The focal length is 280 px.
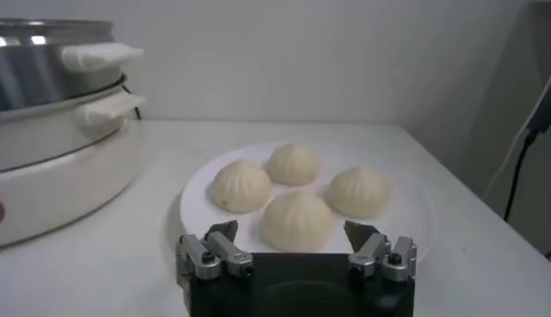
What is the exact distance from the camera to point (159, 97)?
62.1cm

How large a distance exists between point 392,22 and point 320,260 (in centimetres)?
55.7

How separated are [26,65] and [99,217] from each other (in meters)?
0.18

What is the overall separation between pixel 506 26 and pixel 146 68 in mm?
742

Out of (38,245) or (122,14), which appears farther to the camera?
(122,14)

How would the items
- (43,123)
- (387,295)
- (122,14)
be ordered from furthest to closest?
(122,14), (43,123), (387,295)

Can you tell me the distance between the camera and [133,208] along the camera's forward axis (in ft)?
1.19

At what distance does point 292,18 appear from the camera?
1.827ft

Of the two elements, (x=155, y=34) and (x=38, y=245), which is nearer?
(x=38, y=245)

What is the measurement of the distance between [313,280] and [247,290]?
0.109ft

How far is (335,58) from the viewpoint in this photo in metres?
0.59

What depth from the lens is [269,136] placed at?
60.0cm

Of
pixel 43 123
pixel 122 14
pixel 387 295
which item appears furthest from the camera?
pixel 122 14

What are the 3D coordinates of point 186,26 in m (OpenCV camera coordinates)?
(-0.186, -0.269, 0.565)

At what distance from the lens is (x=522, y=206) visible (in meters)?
0.59

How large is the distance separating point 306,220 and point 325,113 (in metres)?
0.40

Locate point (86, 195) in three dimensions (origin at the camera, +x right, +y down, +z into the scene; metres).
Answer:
(-0.227, 0.042, 0.330)

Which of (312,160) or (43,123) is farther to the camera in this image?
(312,160)

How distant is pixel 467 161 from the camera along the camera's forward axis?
68.4 centimetres

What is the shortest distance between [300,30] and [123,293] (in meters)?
0.53

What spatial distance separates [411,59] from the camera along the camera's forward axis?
0.59m

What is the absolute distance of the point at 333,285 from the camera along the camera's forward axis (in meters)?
0.14

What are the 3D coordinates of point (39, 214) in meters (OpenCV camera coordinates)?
(-0.255, 0.058, 0.298)
